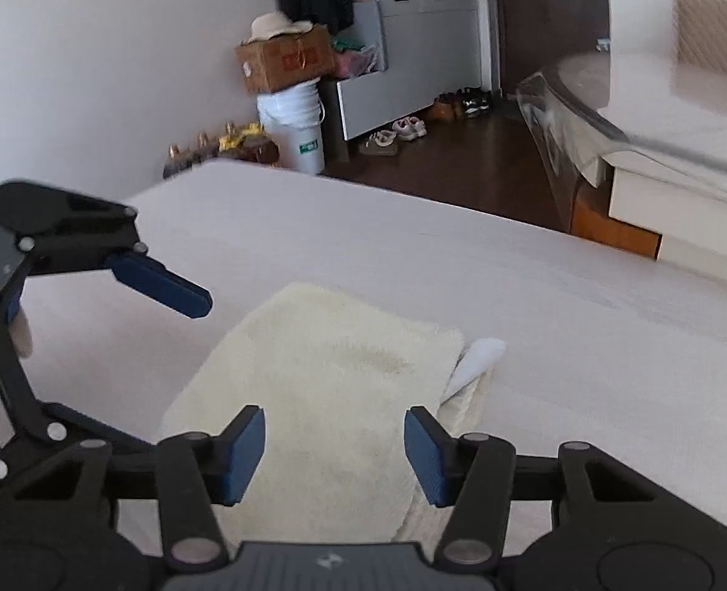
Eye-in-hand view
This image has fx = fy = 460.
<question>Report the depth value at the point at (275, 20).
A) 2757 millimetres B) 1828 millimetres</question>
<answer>B)</answer>
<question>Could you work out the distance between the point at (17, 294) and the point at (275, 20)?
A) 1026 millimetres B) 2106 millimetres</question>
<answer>B)</answer>
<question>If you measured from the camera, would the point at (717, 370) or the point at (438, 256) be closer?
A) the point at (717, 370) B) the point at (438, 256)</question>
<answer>A)</answer>
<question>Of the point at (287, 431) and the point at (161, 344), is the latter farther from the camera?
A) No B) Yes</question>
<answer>B)</answer>
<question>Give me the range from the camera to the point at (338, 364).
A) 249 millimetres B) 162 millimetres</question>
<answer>A)</answer>
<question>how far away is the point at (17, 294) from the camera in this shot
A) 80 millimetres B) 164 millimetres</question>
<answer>B)</answer>
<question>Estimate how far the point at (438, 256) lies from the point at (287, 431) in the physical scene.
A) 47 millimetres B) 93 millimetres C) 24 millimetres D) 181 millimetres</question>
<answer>D)</answer>
